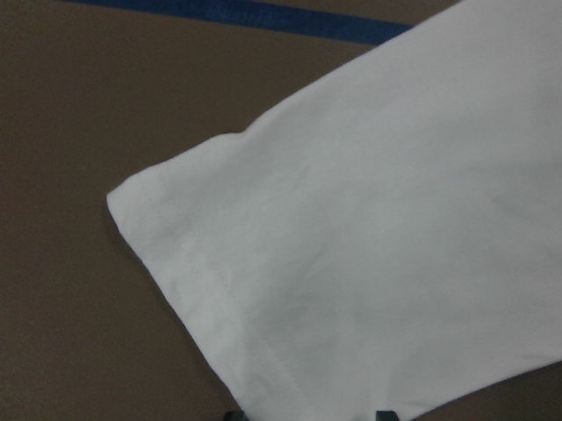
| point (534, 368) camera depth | 167 mm |
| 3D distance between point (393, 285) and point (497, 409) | 69 mm |
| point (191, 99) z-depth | 151 mm |
